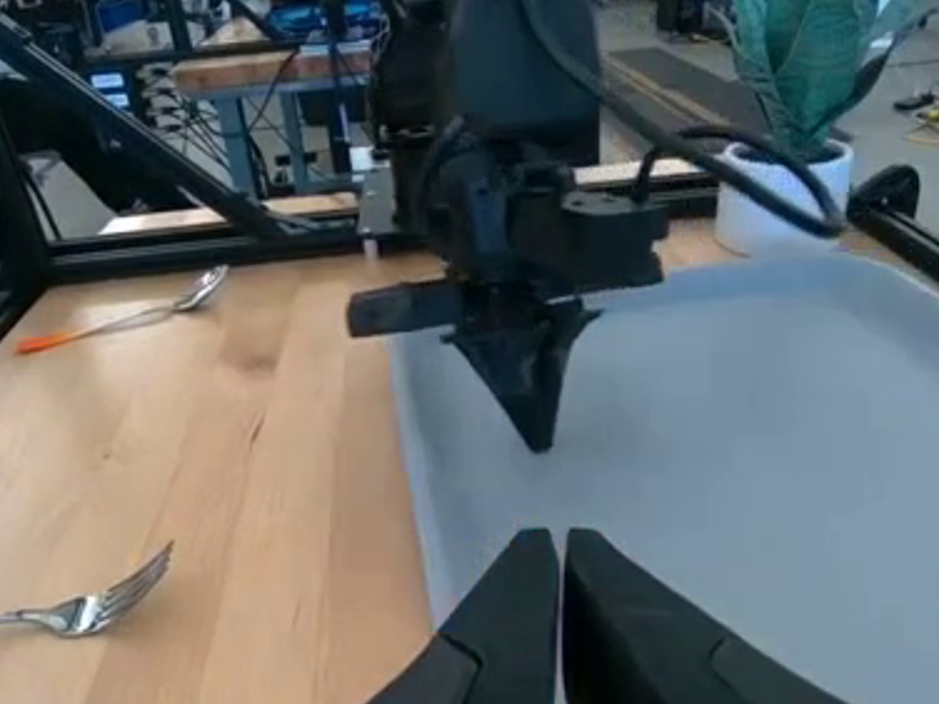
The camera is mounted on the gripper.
**How far is the large grey rectangular plastic tray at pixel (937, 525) in front of your fingers, counting only the gripper's forward direction?**
0.247 m

**Determine the axial distance between the fingertips and the fork at pixel (78, 617).**
0.216 m

**Must the end effector translate rightward to align with the fork at pixel (78, 617)?**
no

